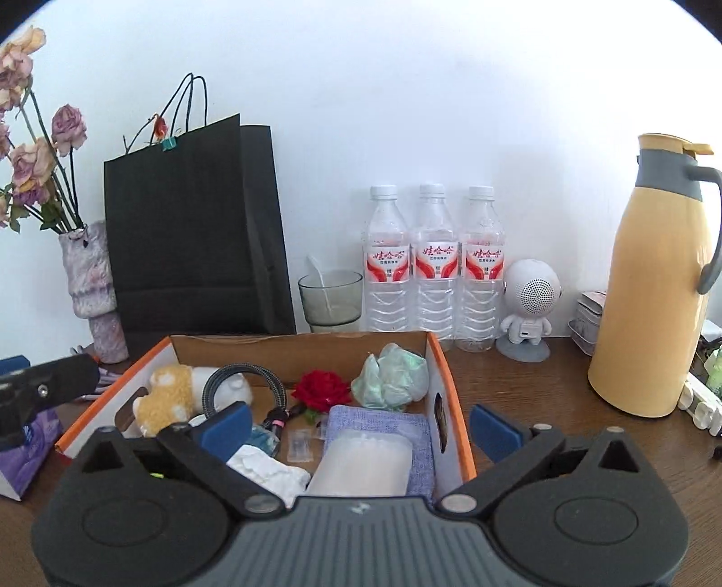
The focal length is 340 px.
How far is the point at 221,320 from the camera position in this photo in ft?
1.303

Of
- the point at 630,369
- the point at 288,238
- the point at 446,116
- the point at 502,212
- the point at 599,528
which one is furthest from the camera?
the point at 288,238

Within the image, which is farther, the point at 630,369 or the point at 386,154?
the point at 386,154

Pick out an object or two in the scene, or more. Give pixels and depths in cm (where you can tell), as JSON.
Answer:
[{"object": "glass", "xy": [332, 294]}, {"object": "black cable", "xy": [271, 384]}, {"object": "yellow-and-white plush toy", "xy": [167, 398], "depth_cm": 29.5}, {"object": "orange-rimmed cardboard box", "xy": [298, 348], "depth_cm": 37.2}, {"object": "purple tissue pack", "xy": [27, 456]}, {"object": "blue cloth", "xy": [375, 420], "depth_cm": 31.2}]

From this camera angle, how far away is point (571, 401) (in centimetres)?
33.0

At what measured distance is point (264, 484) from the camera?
22.2cm

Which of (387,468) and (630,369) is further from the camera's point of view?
(630,369)

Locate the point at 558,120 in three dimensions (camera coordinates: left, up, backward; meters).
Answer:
(-0.283, 0.295, -0.355)

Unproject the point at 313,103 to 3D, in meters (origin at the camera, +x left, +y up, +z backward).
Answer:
(0.066, 0.303, -0.384)

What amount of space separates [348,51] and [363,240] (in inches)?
10.98

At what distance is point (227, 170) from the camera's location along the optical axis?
32.3 cm

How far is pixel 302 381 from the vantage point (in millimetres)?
356

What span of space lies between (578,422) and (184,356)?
0.472 meters

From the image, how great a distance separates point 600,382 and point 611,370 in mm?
24

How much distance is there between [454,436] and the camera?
0.221 meters

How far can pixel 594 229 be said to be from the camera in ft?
1.351

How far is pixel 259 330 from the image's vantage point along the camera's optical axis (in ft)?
1.298

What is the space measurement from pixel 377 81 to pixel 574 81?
299 millimetres
